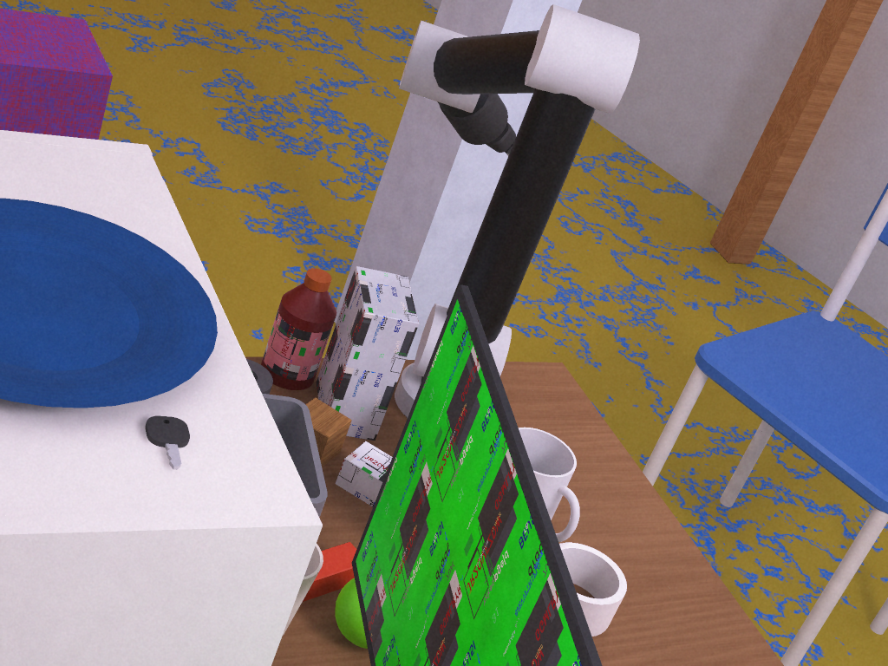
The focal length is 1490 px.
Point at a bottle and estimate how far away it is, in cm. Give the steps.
Location: (300, 332)
Edge pixels: (275, 320), (328, 337)
Size in pixels = sqrt((328 - 275)**2 + (337 - 320)**2) = 56 px
True size ~ 6.4 cm
Distance = focal length * true size / size in pixels = 1490 * 6.4 / 56 = 170.3 cm
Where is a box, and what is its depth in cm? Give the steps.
Location: (368, 349)
Edge pixels: (346, 415), (394, 274)
Size in pixels = sqrt((394 - 346)**2 + (415 - 274)**2) = 149 px
True size ~ 17.1 cm
Distance = focal length * true size / size in pixels = 1490 * 17.1 / 149 = 171.0 cm
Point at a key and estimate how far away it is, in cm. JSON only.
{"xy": [168, 436], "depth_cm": 87.0}
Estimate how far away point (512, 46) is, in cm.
163.9
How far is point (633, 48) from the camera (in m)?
1.536
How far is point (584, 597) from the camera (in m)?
1.549
